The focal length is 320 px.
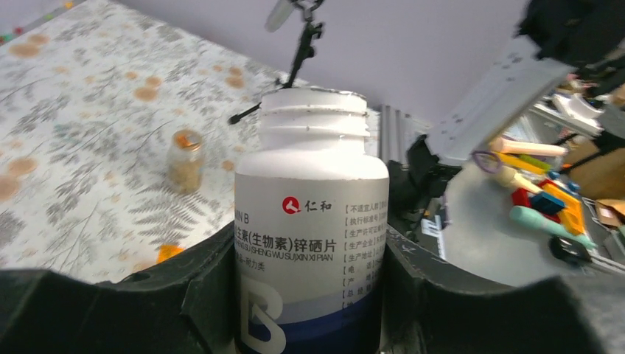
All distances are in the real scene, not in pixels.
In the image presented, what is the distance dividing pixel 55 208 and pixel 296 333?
1.495ft

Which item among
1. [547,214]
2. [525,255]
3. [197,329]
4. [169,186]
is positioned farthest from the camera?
[547,214]

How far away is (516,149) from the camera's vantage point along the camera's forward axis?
0.812 meters

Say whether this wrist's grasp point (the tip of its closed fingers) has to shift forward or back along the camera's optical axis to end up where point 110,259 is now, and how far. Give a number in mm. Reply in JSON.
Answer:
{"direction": "forward", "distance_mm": 240}

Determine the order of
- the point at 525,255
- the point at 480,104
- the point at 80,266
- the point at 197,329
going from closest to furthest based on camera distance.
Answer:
1. the point at 197,329
2. the point at 80,266
3. the point at 480,104
4. the point at 525,255

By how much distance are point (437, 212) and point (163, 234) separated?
1.674 feet

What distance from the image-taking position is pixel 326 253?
3.33 inches

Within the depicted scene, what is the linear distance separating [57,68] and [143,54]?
148 mm

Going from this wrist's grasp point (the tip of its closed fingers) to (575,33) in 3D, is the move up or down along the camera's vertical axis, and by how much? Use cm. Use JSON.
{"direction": "up", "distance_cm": 17.6}

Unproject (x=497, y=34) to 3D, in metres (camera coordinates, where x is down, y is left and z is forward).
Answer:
(-0.319, -0.402, 0.686)

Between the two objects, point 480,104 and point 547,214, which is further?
point 547,214

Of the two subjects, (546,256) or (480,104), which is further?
(546,256)

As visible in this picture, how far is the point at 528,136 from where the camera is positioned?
1028 millimetres

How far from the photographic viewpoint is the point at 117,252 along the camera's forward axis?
1.300ft

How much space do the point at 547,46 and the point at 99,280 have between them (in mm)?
589

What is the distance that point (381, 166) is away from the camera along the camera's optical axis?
9.7 cm

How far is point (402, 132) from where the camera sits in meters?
0.792

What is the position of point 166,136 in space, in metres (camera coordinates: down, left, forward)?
(-0.075, 0.249, 0.535)

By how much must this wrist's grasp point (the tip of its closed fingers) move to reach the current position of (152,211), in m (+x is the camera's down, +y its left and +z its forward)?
(0.025, 0.226, 0.296)

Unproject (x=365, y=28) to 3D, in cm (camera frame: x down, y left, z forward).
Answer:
(-34.3, -11.7, 71.3)

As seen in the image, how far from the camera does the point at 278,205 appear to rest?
8.4 cm

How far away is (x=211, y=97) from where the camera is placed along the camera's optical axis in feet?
2.072

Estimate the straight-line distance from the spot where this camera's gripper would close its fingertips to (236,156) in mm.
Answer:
437

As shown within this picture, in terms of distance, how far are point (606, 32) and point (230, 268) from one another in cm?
45.0

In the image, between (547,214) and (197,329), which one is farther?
(547,214)

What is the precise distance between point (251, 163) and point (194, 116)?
0.545m

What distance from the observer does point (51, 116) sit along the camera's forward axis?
18.91 inches
